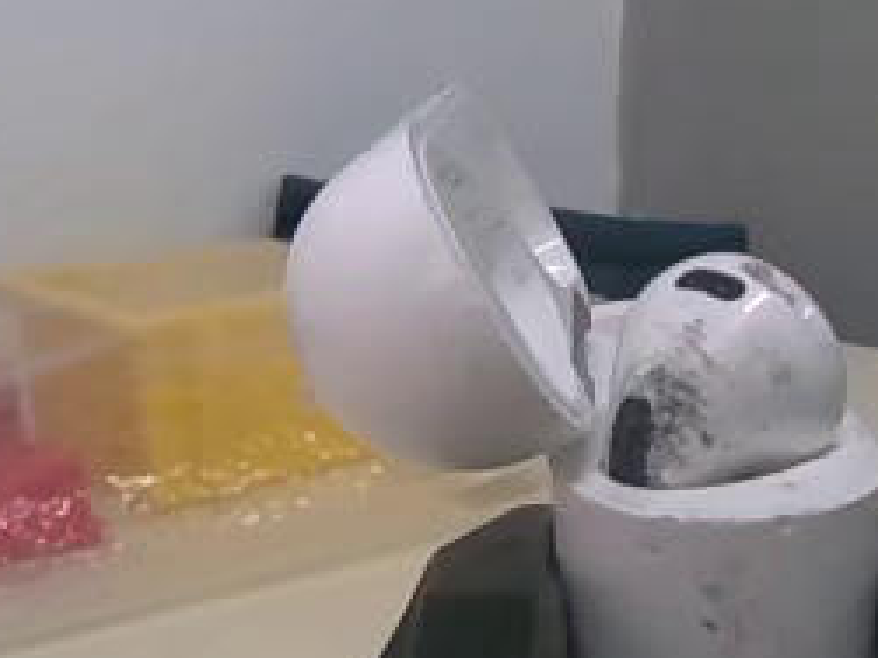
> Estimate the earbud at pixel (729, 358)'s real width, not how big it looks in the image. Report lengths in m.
Best guess: 0.014 m.
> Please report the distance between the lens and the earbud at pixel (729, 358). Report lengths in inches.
3.0 in.
